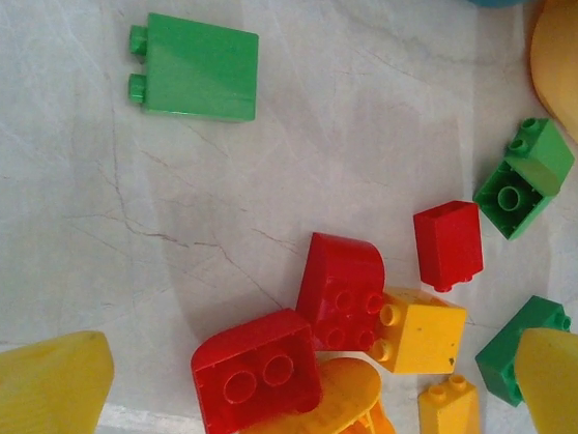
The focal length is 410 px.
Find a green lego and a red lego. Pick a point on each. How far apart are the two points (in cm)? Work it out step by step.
Green lego: at (202, 66), depth ≈ 14.0 cm
Red lego: at (255, 372), depth ≈ 15.5 cm
Difference across the image ≈ 11.3 cm
Depth difference = 15.5 - 14.0 = 1.5 cm
Distance = √(difference across the image² + depth difference²) = √(11.3² + 1.5²) = 11.4 cm
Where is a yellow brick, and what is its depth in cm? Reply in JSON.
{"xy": [421, 330], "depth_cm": 18.0}
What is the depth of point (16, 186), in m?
0.131
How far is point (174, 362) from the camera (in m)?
0.161
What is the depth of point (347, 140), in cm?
18.8
